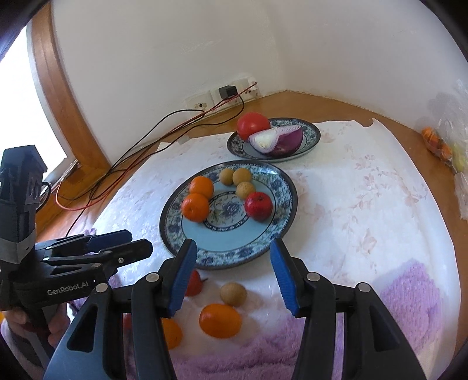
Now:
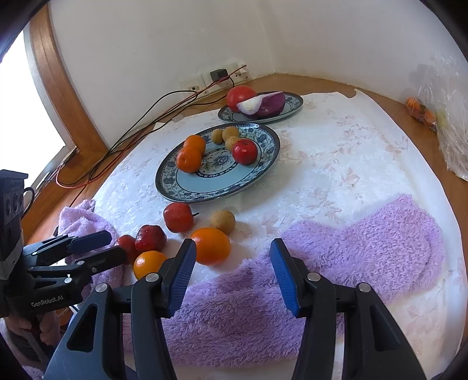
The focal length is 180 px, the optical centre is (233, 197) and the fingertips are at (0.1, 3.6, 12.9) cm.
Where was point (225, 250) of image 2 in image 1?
[234, 328]
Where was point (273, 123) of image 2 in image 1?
[288, 162]
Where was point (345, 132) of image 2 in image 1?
[365, 179]
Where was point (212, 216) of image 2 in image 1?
[222, 289]
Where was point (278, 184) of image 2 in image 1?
[292, 247]
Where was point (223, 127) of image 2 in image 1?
[233, 165]
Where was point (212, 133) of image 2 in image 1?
[221, 172]
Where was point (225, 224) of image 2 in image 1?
[237, 299]
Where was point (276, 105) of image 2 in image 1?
[293, 143]
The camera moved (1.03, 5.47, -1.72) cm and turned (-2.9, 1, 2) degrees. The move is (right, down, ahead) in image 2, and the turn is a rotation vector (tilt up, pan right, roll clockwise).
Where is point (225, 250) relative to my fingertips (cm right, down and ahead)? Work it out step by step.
Match in image 1: (234, 328)
Lens distortion: too large to triangulate
Depth by eye ≈ 13.3 cm
Right of the camera ≈ -0.6 cm
Down from the camera ≈ 4.1 cm
Offset = (right, down, depth) − fingertips = (-0.6, 4.1, 13.3) − (0.1, 3.6, 12.9) = (-0.7, 0.5, 0.4) cm
Is that point where the fingertips would close? yes
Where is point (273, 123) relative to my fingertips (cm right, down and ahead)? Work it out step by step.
Match in image 1: (288, 162)
Lens distortion: too large to triangulate
Depth by eye ≈ 28.9 cm
Right of the camera ≈ 7.1 cm
Down from the camera ≈ -13.0 cm
Offset = (right, down, depth) − fingertips = (7.1, -13.0, 28.9) − (0.1, 3.6, 12.9) = (7.0, -16.6, 16.0) cm
Is that point where the fingertips would close? no
